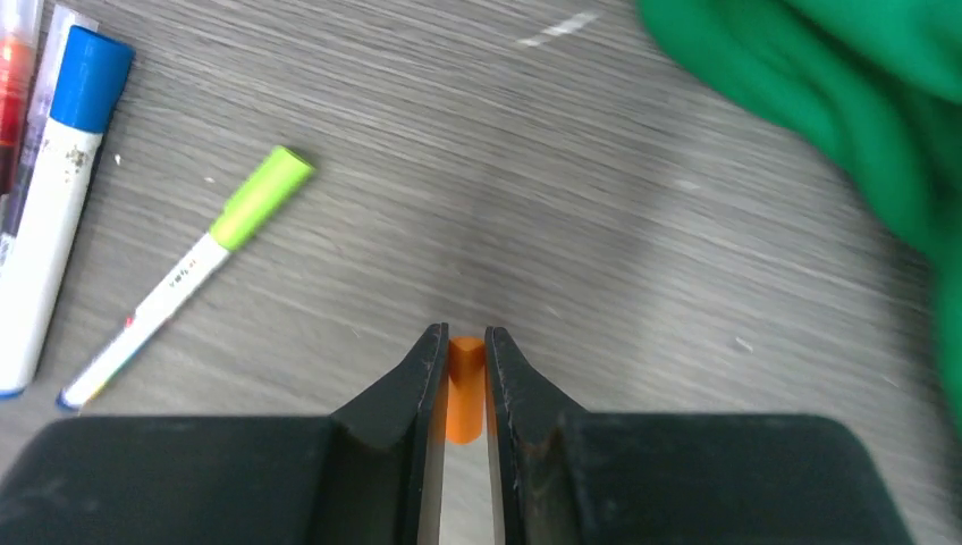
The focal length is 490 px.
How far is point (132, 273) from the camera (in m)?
0.182
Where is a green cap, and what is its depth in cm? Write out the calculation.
Pixel: (281, 173)
Opposite edges: (243, 185), (272, 211)
Apparent size = √((272 - 243)² + (211 - 185)²) = 39 px
True size ≈ 1.3 cm
Distance from the camera = focal length · true size / apparent size = 490 · 1.3 / 39 = 16.3 cm
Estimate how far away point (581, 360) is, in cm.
16.4
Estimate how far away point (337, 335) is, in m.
0.175
